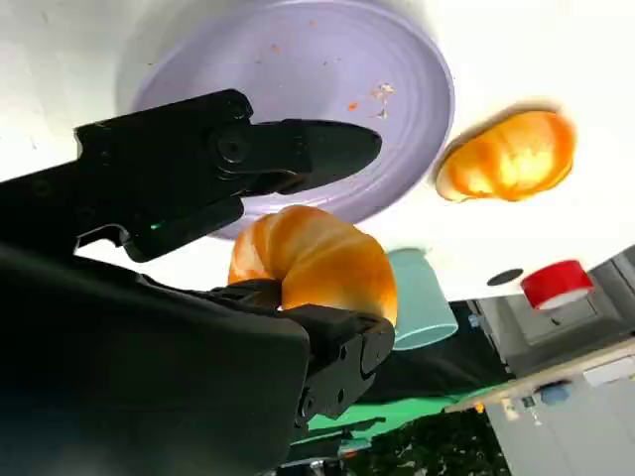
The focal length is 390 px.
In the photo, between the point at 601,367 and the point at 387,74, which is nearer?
the point at 387,74

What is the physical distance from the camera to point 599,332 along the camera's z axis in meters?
1.80

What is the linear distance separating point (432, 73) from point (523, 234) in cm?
33.1

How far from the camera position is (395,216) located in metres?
0.38

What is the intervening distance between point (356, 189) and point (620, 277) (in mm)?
2085

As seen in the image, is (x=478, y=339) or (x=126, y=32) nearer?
(x=126, y=32)

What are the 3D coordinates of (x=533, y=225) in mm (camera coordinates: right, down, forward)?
(256, -20, 459)

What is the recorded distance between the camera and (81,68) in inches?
7.41

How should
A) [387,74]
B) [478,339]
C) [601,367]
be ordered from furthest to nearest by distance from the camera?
[601,367] → [478,339] → [387,74]

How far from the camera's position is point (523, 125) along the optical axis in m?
0.28

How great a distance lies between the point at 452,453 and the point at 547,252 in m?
3.69

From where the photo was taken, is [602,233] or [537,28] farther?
[602,233]

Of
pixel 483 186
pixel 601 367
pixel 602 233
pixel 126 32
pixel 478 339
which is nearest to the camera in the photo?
pixel 126 32

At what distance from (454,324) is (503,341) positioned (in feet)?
6.21

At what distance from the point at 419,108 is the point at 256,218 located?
14.3 cm

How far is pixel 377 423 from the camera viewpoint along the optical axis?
1095mm

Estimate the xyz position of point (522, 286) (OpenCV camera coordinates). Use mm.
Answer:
(336, 73, 636)

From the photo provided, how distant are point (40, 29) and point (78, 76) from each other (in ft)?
0.08

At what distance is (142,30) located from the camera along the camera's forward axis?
17.9cm

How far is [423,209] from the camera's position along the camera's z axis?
378 mm

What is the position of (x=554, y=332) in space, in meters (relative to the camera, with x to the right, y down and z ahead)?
(1.173, 0.452, 1.914)

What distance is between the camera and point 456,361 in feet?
3.19

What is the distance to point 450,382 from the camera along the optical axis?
0.94 metres
